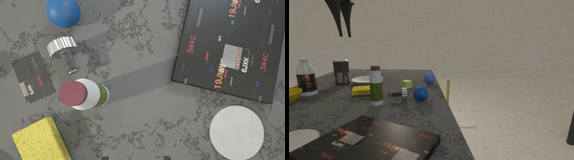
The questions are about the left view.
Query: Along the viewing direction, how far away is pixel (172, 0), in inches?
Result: 14.6in, roughly.
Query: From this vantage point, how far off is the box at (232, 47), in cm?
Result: Roughly 34.1cm from the viewpoint.
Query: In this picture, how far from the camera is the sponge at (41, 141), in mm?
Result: It's about 313mm away.
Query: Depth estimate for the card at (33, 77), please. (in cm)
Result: Roughly 35.0cm.
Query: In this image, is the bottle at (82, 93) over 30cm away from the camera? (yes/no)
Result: No
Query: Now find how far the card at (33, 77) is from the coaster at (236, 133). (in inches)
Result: They're about 15.1in apart.
